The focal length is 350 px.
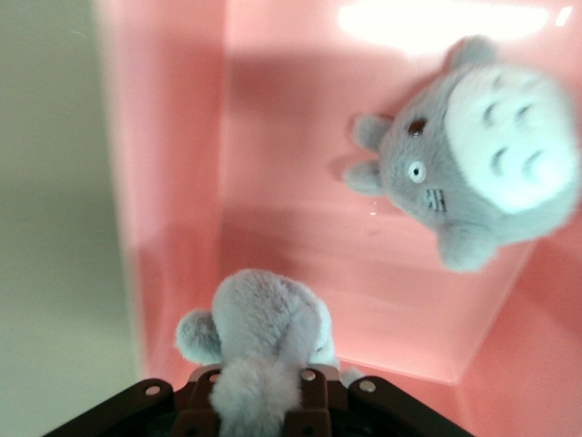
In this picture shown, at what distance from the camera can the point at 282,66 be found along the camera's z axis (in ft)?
0.695

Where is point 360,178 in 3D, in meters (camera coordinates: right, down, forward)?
(0.038, -0.023, 0.200)

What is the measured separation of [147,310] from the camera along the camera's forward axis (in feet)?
0.645

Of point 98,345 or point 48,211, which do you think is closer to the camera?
point 48,211

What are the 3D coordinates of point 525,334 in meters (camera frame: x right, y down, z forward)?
(0.152, 0.075, 0.228)

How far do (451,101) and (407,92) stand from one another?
5.5 centimetres

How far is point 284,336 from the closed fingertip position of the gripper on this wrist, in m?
0.030

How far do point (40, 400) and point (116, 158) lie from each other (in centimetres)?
36.5

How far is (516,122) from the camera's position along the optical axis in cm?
14.2

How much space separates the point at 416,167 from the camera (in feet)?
0.551

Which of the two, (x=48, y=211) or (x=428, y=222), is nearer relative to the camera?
(x=428, y=222)

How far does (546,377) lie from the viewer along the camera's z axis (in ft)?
0.669

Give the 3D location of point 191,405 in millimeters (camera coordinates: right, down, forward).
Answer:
(-29, 53, 100)

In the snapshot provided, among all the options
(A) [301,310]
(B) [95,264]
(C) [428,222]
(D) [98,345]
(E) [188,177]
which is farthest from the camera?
(D) [98,345]

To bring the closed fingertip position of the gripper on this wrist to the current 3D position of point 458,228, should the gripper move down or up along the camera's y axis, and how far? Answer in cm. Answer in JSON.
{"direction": "up", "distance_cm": 5.6}

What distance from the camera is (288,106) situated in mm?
222

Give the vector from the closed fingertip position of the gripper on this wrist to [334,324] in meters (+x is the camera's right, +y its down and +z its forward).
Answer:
(0.045, 0.028, 0.131)

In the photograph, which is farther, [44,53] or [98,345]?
[98,345]

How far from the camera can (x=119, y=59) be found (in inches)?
5.26

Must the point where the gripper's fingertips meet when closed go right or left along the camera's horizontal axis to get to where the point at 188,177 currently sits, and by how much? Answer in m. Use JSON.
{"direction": "left", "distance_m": 0.050}

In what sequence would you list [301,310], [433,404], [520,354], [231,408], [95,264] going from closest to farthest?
[231,408] < [301,310] < [520,354] < [433,404] < [95,264]

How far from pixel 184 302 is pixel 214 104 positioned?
133 millimetres

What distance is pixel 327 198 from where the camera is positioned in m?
0.245

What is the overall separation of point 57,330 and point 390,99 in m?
0.388

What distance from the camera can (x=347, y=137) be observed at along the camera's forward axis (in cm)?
22.4

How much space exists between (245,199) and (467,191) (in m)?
0.154

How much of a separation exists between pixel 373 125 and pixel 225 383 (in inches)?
6.36
